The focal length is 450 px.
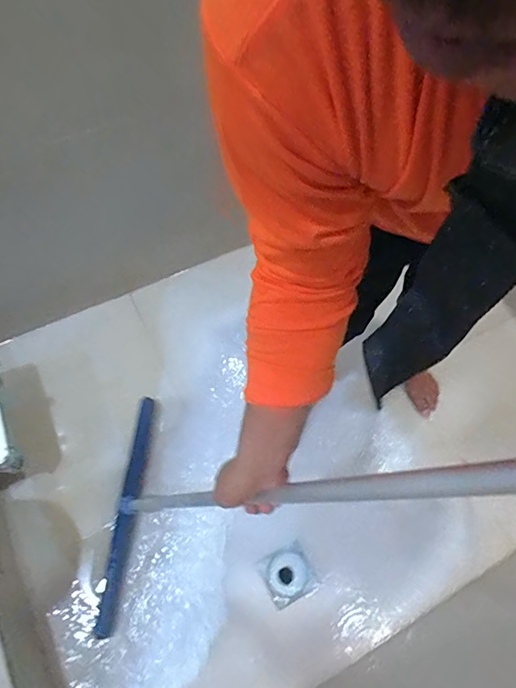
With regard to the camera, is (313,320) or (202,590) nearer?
(313,320)

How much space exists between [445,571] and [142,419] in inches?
34.25

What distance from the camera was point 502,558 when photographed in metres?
1.119

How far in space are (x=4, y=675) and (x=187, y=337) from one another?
2.866 feet

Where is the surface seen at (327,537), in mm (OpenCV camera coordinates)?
(185, 512, 1201)

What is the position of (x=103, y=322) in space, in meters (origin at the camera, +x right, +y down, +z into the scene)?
(-0.480, -0.067, 1.409)

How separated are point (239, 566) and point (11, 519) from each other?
1.933 feet

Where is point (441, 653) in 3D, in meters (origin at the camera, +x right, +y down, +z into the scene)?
(0.390, 0.659, 0.963)

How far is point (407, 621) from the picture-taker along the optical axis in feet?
3.549

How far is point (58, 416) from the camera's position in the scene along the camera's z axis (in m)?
1.261

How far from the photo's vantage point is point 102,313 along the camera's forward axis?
4.665 ft

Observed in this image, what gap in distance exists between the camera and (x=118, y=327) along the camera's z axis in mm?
1395

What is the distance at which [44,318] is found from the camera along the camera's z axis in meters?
1.351

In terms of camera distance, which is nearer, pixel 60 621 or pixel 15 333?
pixel 60 621

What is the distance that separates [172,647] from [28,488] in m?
0.539

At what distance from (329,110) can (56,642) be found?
123.4 cm

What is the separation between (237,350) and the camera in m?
1.363

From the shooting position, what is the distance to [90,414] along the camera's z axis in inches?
51.91

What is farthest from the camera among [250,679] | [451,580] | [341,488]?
[451,580]

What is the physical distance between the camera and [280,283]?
435 millimetres

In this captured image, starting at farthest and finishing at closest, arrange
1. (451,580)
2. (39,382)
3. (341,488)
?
(39,382) → (451,580) → (341,488)

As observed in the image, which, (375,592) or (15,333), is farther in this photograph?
(15,333)

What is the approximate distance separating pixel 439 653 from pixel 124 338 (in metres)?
1.128
